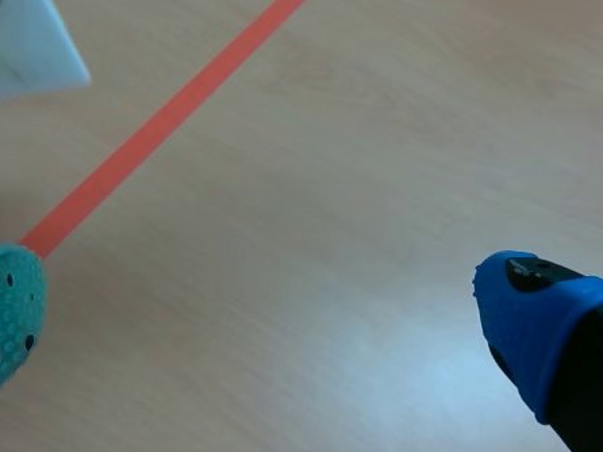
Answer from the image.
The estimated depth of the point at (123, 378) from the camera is 285 millimetres.
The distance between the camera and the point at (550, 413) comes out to 93 millimetres.
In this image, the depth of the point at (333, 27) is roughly 459 millimetres.
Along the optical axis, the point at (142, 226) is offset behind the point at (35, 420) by 68 millimetres.
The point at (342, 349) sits 306 millimetres from the camera.
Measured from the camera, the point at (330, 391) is 292 millimetres away.
